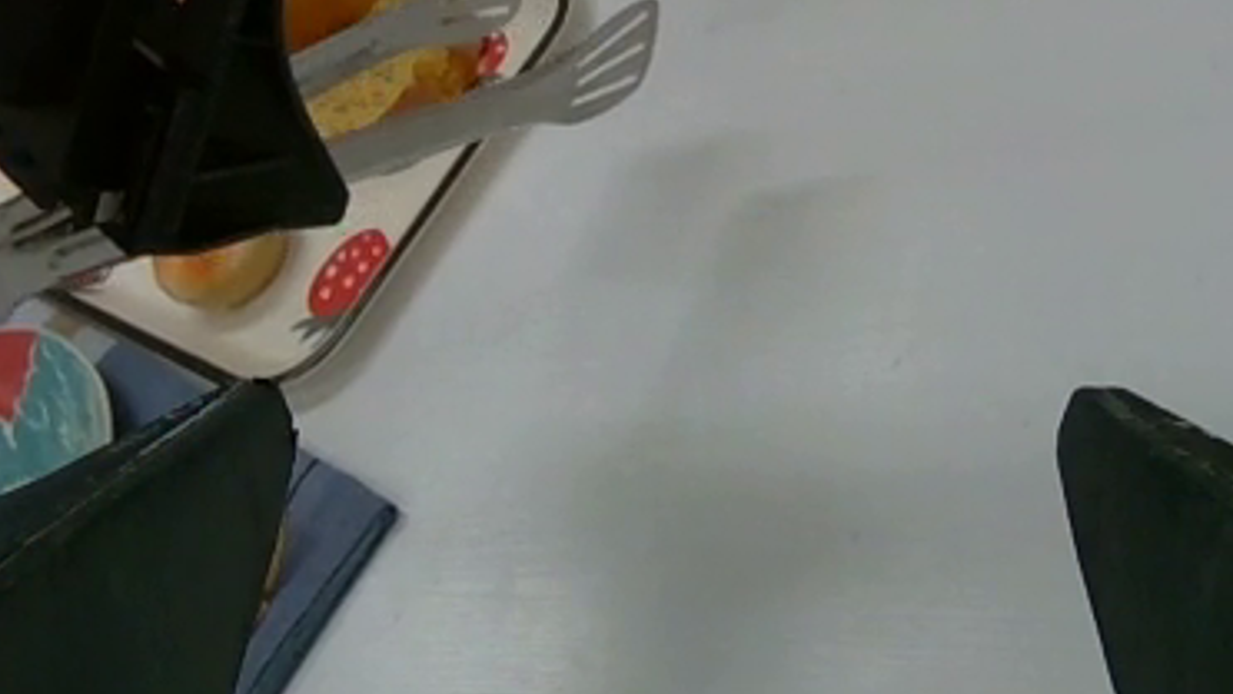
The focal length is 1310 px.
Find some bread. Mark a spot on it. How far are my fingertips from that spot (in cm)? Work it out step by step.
Where the fingertips would meet: pixel (666, 414), depth ≈ 14.9 cm
Bread: pixel (254, 270), depth ≈ 62.0 cm
Ahead = object depth − fingertip depth = 62.0 − 14.9 = 47.1 cm
Right of the fingertips ≈ -19.5 cm
Down from the fingertips ≈ -0.2 cm
Straight-line distance = √(ahead² + right² + down²) = √(47.1² + (-19.5)² + (-0.2)²) = 51.0 cm
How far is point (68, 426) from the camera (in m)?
0.609
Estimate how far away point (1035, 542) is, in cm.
43.4
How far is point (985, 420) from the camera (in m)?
0.466
